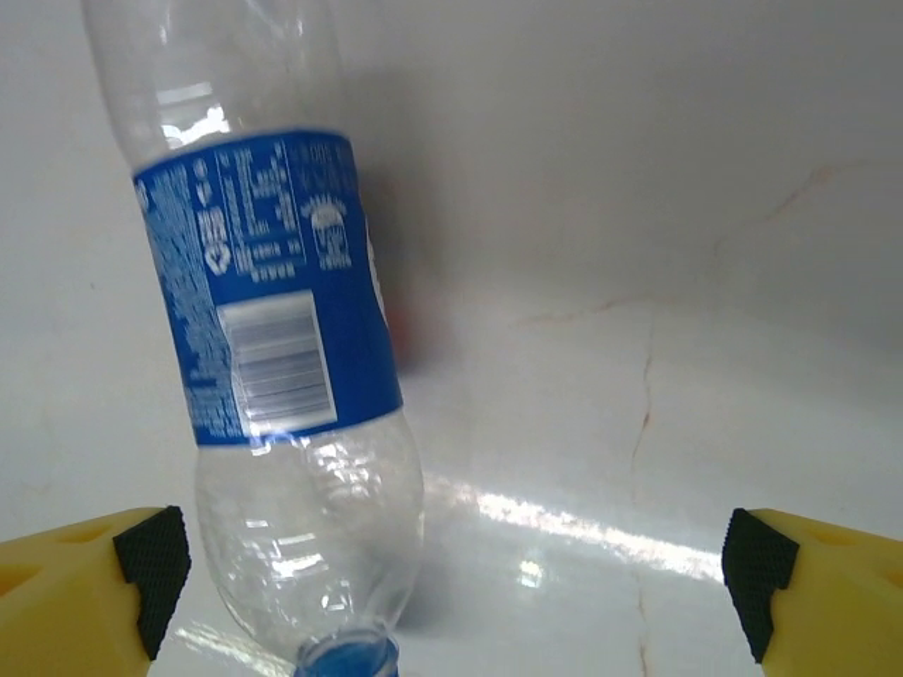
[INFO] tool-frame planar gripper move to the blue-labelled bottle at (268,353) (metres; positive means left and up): (0.046, 0.008)
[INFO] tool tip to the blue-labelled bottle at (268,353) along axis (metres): 0.051
